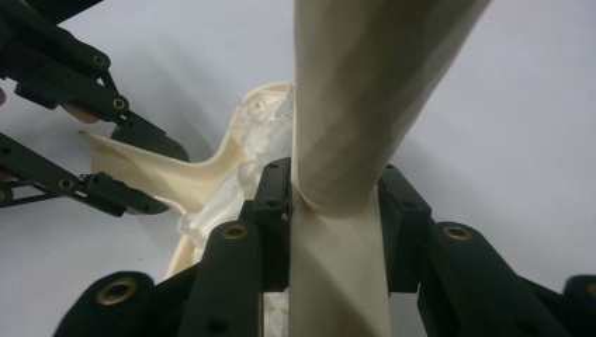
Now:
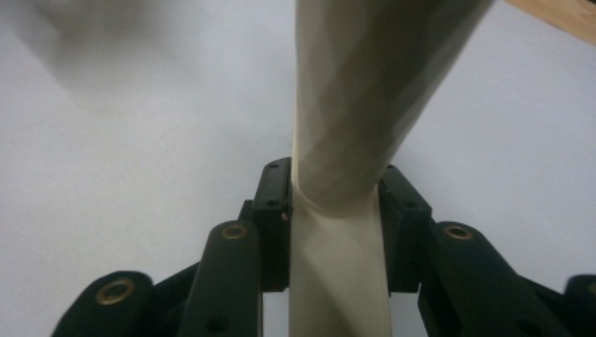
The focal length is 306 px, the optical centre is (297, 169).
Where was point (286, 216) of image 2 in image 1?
on the gripper
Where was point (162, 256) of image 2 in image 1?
out of view
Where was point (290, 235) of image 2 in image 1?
on the gripper
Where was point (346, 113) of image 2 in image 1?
on the gripper
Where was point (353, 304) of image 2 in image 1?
moved
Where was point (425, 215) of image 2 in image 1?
on the gripper
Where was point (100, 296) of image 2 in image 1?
on the gripper
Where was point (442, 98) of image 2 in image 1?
out of view
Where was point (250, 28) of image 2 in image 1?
[472, 149]
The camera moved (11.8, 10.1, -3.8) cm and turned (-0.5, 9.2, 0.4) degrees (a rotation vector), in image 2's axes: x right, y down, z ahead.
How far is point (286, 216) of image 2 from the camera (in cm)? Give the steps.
Same point in image 1: it moves with the camera, so can't triangulate
Depth ≈ 8.0 cm
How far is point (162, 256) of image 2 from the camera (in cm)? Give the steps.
Same point in image 1: out of view, so can't triangulate
Depth ≈ 16.8 cm
